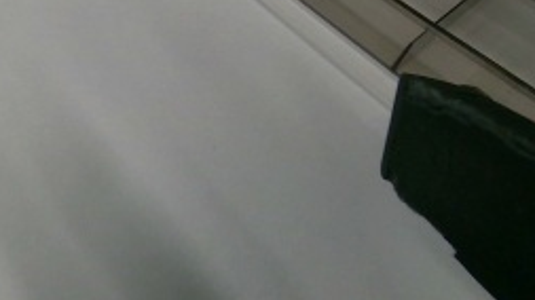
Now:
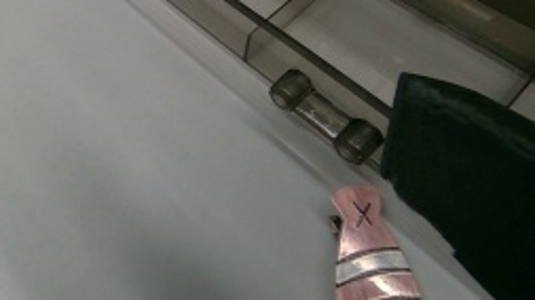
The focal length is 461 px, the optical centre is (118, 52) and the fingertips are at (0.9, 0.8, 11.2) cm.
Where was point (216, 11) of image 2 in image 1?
[355, 13]
